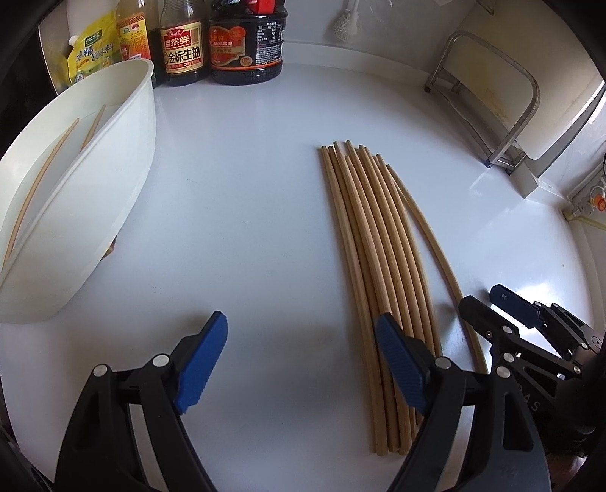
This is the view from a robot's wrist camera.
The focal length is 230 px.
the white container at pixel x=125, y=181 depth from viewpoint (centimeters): 11.1
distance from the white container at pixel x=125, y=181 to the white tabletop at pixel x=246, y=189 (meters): 0.089
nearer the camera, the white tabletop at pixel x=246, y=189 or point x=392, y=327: point x=392, y=327
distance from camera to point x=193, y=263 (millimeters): 135
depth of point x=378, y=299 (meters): 0.135
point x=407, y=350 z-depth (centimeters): 8.1
